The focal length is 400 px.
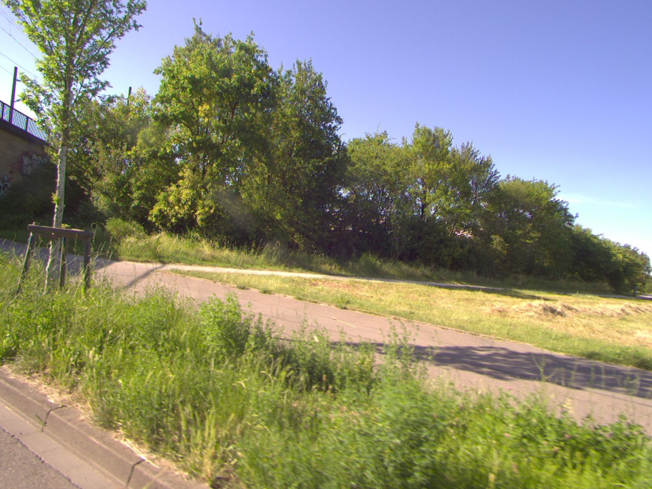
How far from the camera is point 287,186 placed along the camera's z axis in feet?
78.9

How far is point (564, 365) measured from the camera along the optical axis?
605 centimetres

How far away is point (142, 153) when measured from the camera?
19.2m

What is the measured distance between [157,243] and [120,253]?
262 cm

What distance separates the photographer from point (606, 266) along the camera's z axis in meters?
46.6

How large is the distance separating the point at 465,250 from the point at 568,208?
24078 mm

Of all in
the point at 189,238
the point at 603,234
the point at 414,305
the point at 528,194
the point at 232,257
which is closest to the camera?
the point at 414,305

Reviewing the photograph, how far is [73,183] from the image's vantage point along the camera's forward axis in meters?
21.2

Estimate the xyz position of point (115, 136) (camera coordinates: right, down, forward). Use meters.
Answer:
(-11.75, -5.81, 22.49)

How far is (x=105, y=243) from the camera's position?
15.8m

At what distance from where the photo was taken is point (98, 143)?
860 inches

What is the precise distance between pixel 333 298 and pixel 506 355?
4.30 meters

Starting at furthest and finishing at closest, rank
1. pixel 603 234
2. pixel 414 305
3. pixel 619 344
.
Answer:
pixel 603 234 > pixel 414 305 > pixel 619 344

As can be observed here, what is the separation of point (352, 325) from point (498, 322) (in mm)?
3892

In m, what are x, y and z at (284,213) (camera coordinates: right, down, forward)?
(-2.25, -1.62, 21.84)

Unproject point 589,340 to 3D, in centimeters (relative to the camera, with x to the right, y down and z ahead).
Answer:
(515, 182, 789)

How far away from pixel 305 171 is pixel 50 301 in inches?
776

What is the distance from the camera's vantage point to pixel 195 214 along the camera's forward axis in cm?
1955

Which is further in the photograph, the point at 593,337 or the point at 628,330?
the point at 628,330

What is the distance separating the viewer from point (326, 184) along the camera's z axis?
25.7m

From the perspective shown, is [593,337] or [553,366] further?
[593,337]

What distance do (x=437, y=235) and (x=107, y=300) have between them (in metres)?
25.4

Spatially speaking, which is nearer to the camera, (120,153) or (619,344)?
(619,344)
